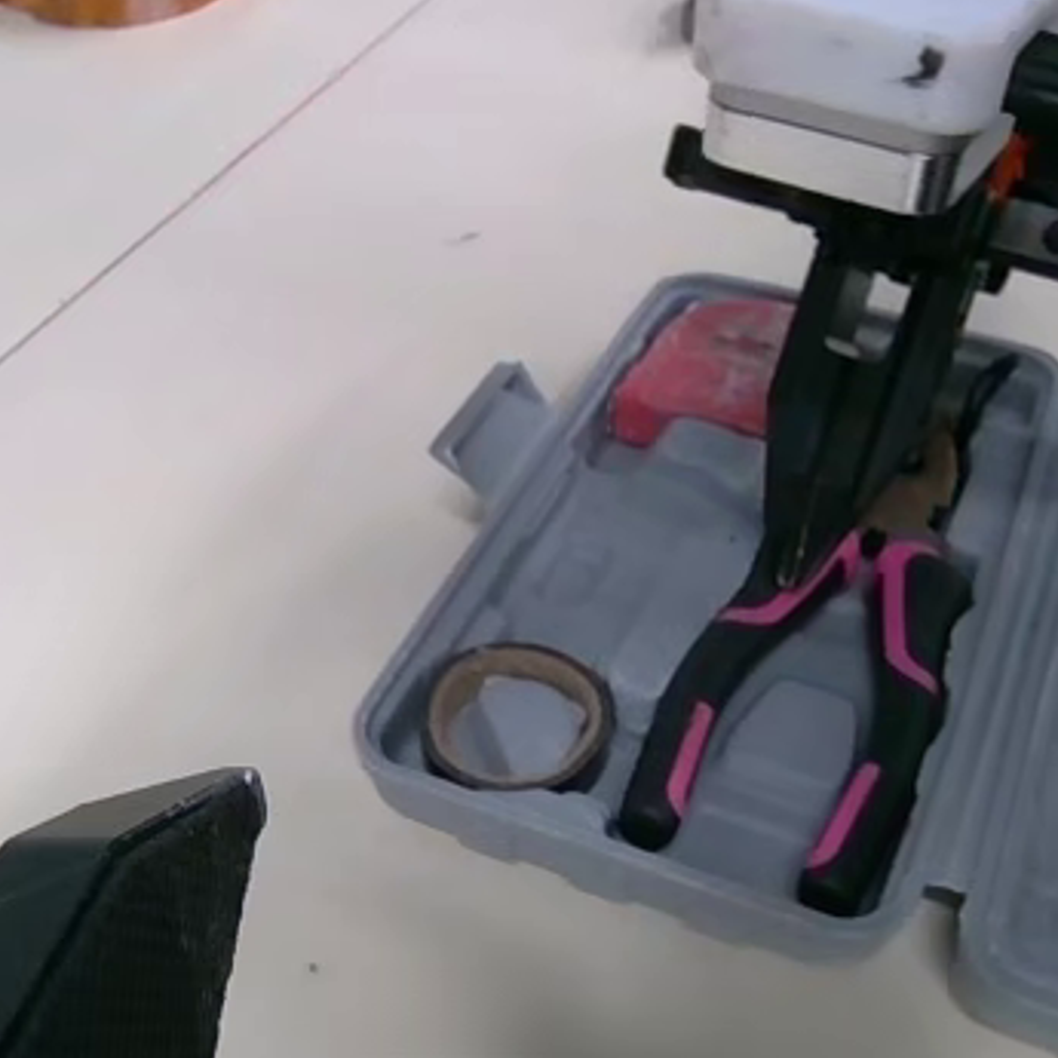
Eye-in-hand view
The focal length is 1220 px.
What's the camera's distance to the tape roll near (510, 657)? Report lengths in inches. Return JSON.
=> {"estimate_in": 11}
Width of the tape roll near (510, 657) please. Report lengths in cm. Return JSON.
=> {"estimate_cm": 4}
